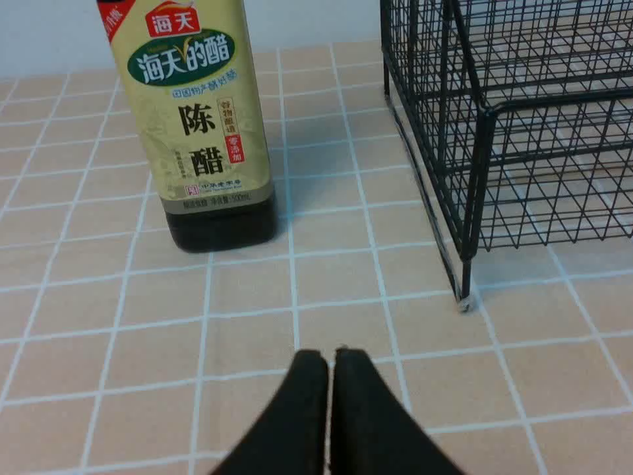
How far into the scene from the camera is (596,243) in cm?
34.4

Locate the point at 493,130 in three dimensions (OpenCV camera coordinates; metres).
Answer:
(0.070, -0.042, 0.238)

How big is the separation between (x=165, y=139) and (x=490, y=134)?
16.9cm

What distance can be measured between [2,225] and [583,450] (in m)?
0.370

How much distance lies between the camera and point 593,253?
339 millimetres

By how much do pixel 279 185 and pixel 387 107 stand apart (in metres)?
0.126

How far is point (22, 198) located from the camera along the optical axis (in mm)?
424

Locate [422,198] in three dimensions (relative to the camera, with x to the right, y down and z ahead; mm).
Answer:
(69, -26, 388)

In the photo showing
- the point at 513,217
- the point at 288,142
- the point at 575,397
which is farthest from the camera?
the point at 288,142

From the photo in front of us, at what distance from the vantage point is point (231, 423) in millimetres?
276

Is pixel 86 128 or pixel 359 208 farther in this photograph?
pixel 86 128

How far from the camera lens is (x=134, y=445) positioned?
271mm

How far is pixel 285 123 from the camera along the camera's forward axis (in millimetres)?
472

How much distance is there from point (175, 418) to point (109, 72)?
39.2cm

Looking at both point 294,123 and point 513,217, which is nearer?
point 513,217

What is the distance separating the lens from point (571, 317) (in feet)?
1.004

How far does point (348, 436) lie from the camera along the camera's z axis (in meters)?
0.085

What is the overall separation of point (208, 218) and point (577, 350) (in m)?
0.211

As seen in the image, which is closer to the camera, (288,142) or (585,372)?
(585,372)

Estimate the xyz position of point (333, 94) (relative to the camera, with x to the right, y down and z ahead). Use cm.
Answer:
(1.4, -12.0, 50.0)

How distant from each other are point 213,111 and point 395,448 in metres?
0.256

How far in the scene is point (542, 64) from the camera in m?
0.494

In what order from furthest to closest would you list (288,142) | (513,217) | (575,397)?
(288,142) → (513,217) → (575,397)
